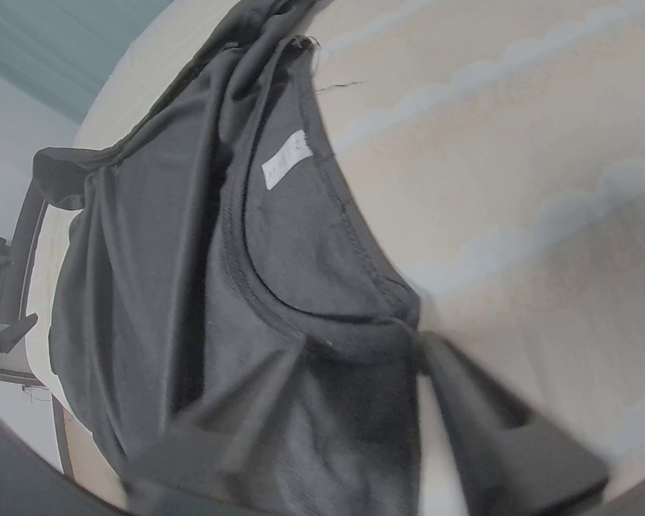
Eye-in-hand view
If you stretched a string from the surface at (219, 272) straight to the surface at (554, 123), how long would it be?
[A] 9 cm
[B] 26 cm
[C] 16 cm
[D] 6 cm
[C]

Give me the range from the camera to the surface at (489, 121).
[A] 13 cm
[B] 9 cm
[B]

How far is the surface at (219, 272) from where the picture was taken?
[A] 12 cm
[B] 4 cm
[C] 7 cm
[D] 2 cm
[A]

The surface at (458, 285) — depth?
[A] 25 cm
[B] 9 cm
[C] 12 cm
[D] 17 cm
[B]

